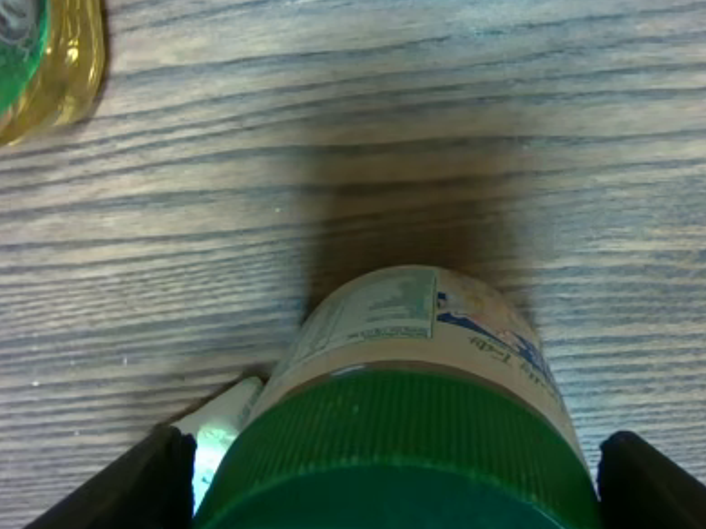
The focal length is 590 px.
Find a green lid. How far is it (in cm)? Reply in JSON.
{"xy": [399, 473], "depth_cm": 7.0}
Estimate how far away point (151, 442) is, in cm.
8.5
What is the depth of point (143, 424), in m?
0.167
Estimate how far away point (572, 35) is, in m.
0.136
